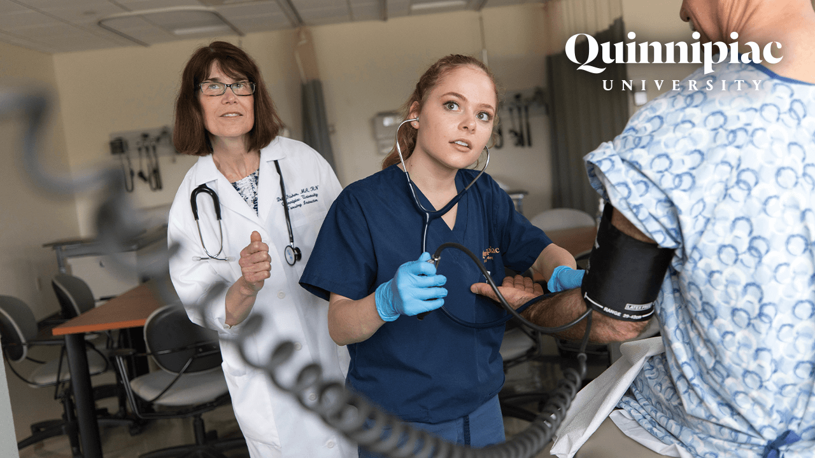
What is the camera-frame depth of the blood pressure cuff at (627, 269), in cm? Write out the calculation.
Edges: (612, 208), (583, 297)
Physical size across the line of sight ≈ 12.8 cm
Apparent size = sqrt((612 - 583)^2 + (297 - 208)^2) = 94 px
Focal length ≈ 550 px
Distance = focal length * physical size / apparent size = 550 * 12.8 / 94 = 74.9 cm
